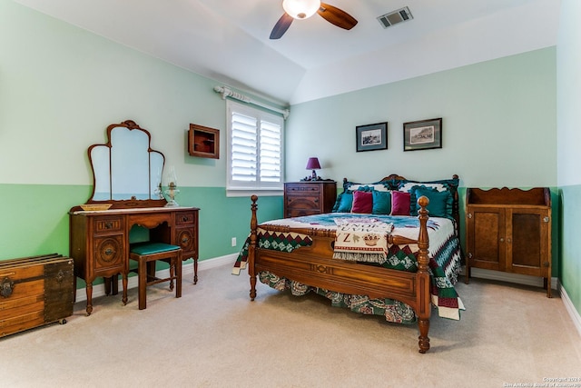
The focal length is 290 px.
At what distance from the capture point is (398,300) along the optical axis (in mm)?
2086

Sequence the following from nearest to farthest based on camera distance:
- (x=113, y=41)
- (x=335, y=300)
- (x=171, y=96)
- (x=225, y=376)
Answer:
(x=225, y=376) → (x=335, y=300) → (x=113, y=41) → (x=171, y=96)

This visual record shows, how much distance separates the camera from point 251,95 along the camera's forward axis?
465cm

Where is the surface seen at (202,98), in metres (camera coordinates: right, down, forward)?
(-1.21, -1.32, 3.96)

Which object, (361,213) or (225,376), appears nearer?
(225,376)

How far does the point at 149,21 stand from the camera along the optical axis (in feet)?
9.91

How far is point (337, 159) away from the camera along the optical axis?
4.84m

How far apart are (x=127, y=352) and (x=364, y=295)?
1.74 m

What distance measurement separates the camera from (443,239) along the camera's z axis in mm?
2752

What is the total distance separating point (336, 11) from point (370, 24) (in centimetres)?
115

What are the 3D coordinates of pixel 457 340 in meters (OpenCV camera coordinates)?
(1.21, 1.06, 2.07)

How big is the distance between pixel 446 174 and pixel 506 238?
1.05 metres

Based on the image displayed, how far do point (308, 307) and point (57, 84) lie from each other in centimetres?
313

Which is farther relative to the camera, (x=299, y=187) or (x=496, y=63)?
(x=299, y=187)

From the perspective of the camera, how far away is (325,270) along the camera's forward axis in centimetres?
245

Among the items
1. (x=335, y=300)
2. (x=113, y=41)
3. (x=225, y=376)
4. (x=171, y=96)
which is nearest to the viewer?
(x=225, y=376)

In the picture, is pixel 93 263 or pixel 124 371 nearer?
pixel 124 371

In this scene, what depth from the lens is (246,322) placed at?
2.37 metres

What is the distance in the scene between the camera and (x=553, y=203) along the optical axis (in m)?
3.19

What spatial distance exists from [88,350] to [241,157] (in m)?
3.06

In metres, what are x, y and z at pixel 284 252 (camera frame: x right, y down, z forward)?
(-0.06, 0.55, 2.72)

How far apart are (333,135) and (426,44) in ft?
5.94

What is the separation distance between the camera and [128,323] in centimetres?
235
